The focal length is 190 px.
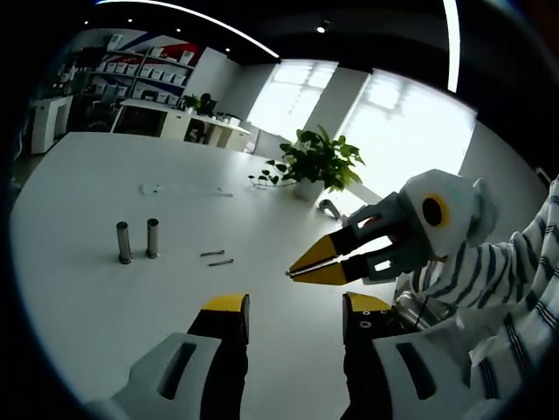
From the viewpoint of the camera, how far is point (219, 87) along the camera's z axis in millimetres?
4072

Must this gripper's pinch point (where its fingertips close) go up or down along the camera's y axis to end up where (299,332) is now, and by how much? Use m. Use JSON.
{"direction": "down", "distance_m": 0.137}

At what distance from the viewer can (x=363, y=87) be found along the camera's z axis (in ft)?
7.18

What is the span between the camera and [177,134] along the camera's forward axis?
2.17m

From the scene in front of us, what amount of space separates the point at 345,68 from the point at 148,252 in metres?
3.41

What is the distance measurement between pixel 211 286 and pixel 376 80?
10.354 ft

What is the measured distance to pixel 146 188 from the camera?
367 millimetres

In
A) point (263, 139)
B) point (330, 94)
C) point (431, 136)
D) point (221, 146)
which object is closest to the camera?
point (263, 139)

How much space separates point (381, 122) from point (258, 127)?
8.355 ft

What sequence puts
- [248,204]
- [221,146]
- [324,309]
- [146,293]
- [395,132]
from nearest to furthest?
[146,293] → [324,309] → [248,204] → [395,132] → [221,146]

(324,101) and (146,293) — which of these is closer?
(146,293)

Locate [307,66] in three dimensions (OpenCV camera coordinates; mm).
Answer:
(303, -2967, 2868)

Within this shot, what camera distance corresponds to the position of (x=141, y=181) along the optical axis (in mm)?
375

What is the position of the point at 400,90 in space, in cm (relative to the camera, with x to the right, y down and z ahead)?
(157.1, -177.5, 188.3)

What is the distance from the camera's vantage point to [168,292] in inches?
8.05

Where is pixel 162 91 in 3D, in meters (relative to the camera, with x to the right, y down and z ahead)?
(-3.238, -3.025, 2.949)

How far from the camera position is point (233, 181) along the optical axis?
0.68 meters

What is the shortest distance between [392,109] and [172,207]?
2.77 meters

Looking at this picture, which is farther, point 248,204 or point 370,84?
point 370,84

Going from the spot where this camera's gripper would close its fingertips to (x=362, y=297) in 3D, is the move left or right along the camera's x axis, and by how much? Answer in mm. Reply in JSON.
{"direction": "right", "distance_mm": 40}

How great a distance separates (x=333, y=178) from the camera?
2.577 feet

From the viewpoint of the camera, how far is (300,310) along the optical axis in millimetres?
302

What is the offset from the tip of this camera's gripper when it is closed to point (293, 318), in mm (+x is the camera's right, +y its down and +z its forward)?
(-2, 121, 164)

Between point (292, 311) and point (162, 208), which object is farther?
point (162, 208)

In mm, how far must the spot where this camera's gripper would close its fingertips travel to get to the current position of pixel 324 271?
48

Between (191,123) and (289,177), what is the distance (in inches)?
141.96

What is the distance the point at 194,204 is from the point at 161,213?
107 millimetres
